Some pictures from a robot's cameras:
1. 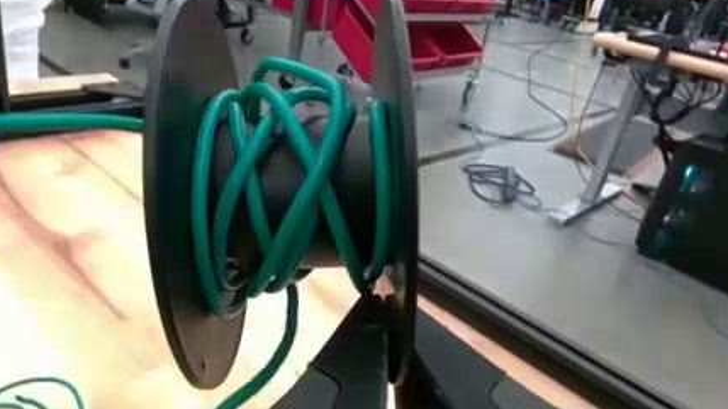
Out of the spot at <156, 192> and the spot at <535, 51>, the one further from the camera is the spot at <535, 51>.
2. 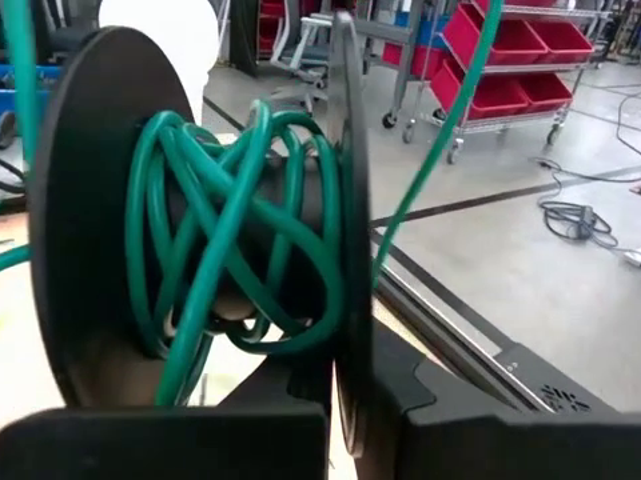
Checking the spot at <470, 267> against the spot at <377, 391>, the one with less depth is the spot at <377, 391>.
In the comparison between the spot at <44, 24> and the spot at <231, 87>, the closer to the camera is the spot at <44, 24>.
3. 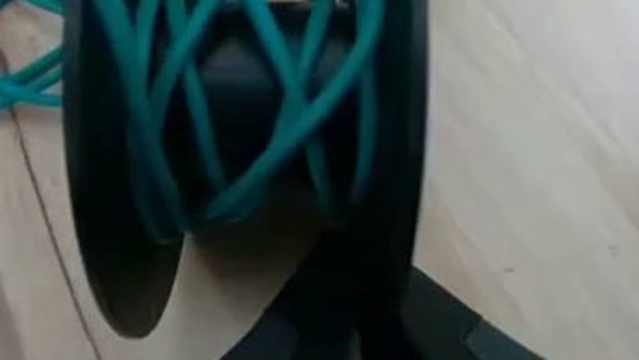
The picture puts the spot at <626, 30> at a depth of fourteen centimetres.
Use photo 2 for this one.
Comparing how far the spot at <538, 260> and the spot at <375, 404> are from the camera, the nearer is the spot at <375, 404>.
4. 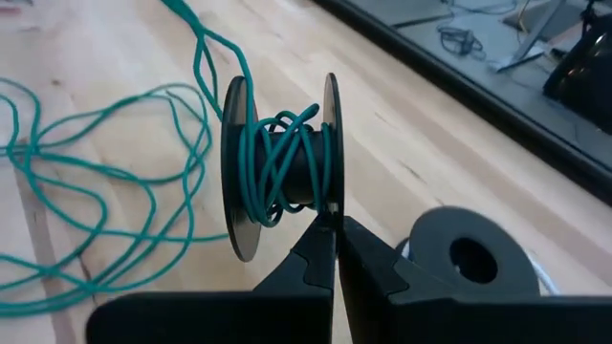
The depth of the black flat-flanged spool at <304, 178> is eleven centimetres.
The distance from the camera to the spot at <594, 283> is twenty centimetres.
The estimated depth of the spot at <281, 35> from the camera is thirty-six centimetres.
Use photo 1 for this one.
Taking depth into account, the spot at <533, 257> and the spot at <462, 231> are twenty-nine centimetres apart.
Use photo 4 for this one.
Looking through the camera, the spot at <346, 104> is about twenty-nine centimetres away.
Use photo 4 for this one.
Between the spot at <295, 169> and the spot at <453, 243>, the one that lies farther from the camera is the spot at <453, 243>.
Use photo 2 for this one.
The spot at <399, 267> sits one hundred eighty-four centimetres from the camera.
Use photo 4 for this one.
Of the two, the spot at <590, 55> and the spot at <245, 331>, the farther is the spot at <590, 55>.
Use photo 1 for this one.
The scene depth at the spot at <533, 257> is two hundred twelve centimetres.
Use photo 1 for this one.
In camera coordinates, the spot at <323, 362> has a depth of seven centimetres.
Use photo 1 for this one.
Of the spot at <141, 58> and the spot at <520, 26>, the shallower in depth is the spot at <141, 58>.
